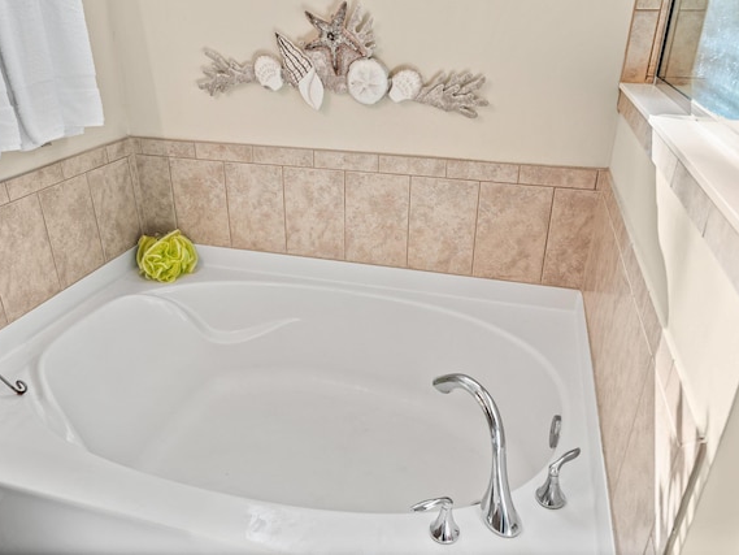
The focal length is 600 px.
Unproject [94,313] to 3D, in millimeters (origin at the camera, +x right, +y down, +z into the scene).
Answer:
(-895, 118, 1931)

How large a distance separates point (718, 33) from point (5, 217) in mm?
1809

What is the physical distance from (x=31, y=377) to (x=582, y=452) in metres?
1.46

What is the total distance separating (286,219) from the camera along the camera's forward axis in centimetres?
215

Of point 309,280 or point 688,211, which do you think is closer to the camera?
point 688,211

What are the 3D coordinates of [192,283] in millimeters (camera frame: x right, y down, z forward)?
(-646, 24, 2180)

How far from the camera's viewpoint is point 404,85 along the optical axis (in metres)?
1.81

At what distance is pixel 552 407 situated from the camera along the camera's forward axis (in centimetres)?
165

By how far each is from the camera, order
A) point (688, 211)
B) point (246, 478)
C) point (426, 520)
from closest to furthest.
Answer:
point (688, 211)
point (426, 520)
point (246, 478)

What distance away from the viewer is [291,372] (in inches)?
88.2

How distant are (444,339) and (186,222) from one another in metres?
1.06

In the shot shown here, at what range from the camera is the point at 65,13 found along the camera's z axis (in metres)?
1.66

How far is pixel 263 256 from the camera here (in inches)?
87.8

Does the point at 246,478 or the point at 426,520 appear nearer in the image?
the point at 426,520

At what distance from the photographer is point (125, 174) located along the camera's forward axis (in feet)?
7.10

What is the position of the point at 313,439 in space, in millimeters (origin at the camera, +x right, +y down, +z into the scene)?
(-185, 537, 1982)

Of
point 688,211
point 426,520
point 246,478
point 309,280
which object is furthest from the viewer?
point 309,280

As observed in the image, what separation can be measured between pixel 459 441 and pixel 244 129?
4.17 feet

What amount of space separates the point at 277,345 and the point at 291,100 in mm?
879

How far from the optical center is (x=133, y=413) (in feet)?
6.32

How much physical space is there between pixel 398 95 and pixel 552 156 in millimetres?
502

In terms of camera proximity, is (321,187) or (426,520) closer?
(426,520)

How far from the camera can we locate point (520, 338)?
1.85 m
